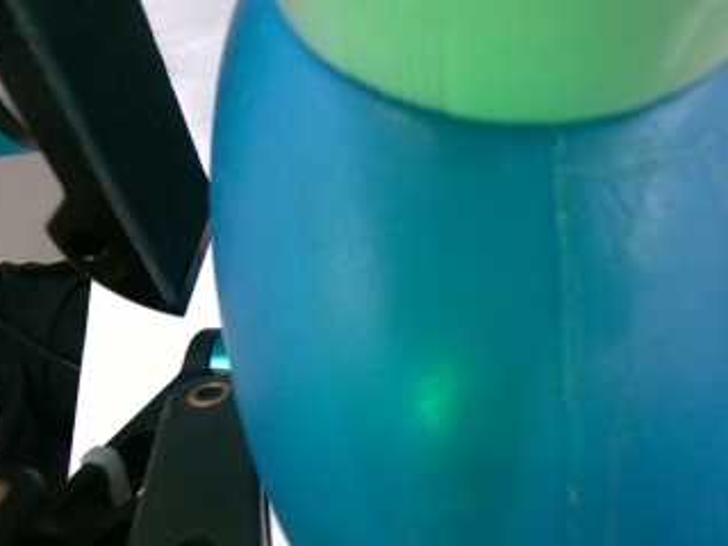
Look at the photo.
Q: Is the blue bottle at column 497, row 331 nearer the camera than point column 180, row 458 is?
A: Yes.
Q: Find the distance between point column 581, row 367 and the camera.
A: 5 cm.
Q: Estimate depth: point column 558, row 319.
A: 5 cm.
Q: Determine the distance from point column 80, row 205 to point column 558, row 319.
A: 6 cm.
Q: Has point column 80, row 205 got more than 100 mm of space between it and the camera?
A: No.
